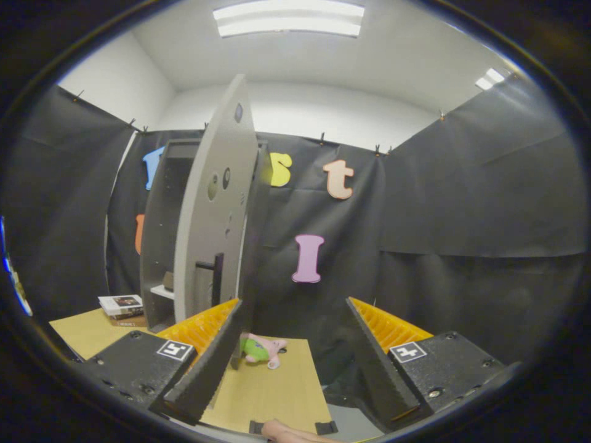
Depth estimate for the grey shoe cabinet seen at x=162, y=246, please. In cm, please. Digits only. 67.3
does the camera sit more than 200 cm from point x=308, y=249 no
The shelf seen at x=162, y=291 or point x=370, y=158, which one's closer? shelf seen at x=162, y=291
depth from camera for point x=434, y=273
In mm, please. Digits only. 679
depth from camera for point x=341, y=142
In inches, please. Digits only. 51.4
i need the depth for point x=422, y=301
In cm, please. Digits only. 71.1
